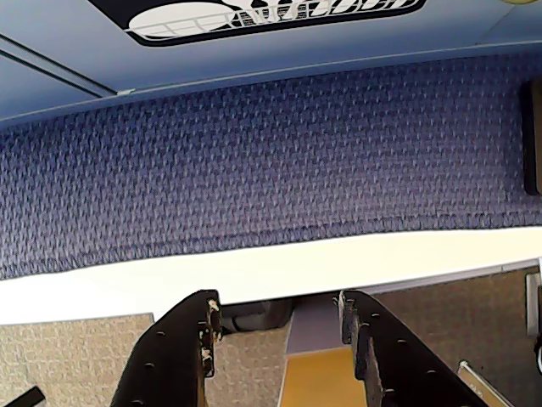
Distance to the spot at (x=457, y=322) exceeds distance to the spot at (x=175, y=128) by how much?
A: 840 mm
B: 1190 mm
C: 592 mm
C

How long would a straight line from the spot at (x=457, y=322) to the spot at (x=103, y=133) be?
A: 244 mm
B: 1335 mm
C: 758 mm
D: 430 mm
C

Guess how far the spot at (x=248, y=180) is from the lens.
A: 320 mm
B: 664 mm
C: 461 mm
A

So is the spot at (x=402, y=67) further from the camera than 600 mm, would you say?
A: Yes
B: No
B

